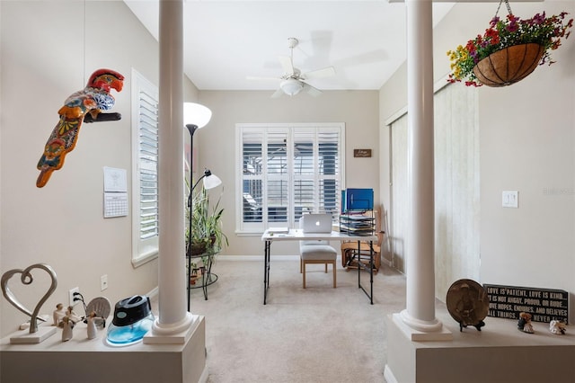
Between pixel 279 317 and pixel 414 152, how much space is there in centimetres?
191

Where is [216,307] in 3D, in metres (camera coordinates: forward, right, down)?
(2.68, -0.76, 1.22)

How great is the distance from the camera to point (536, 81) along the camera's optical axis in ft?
5.33

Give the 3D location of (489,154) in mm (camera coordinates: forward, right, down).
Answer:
(2029, 1619, -299)

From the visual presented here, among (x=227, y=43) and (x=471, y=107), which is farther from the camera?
(x=227, y=43)

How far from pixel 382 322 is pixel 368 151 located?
2.90m

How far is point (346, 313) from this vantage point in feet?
8.22

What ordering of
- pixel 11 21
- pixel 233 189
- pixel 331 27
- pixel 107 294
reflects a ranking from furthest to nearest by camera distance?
pixel 233 189 > pixel 331 27 > pixel 107 294 > pixel 11 21

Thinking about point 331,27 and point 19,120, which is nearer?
point 19,120

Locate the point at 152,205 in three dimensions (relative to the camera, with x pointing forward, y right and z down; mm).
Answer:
(2891, -1546, 159)

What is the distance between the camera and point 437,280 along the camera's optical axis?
2789mm

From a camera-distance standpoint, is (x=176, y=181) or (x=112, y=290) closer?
(x=176, y=181)

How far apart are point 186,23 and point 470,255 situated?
3.64 meters

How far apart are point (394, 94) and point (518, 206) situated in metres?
2.58

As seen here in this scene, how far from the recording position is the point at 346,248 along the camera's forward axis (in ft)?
12.7

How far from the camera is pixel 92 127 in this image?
6.66ft

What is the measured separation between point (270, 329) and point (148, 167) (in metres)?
2.12

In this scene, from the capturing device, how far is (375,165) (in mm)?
4473

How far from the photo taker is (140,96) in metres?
2.68

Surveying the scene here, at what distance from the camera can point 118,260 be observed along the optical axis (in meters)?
2.33

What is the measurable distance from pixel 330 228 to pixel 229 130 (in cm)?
255

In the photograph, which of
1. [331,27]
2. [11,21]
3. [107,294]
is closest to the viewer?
[11,21]

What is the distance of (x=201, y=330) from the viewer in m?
1.58
